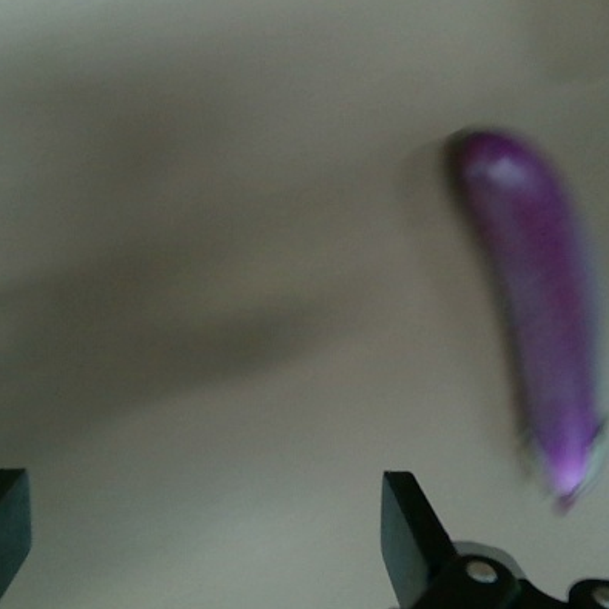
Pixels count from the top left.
To be level with the long purple eggplant at (512,193), the gripper must still advance 8 centimeters.
In the wrist camera view, aligning the jaws with the long purple eggplant at (512,193) takes a move of 12 centimeters right and 8 centimeters up.
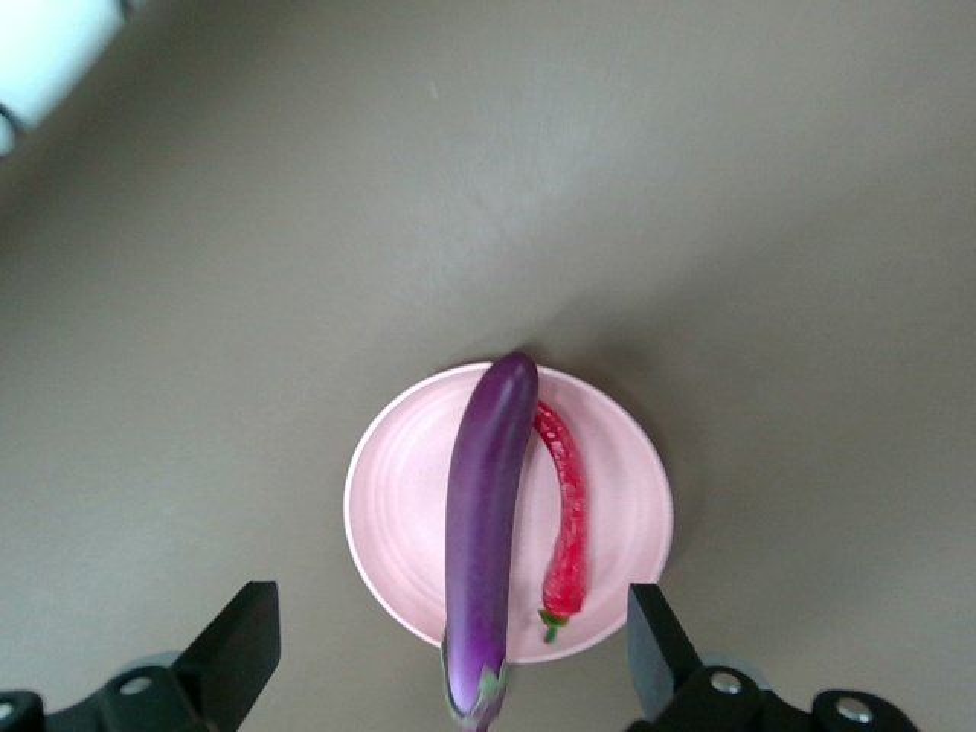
To be level with the pink plate at (398,471), the gripper must still advance 21 centimeters.
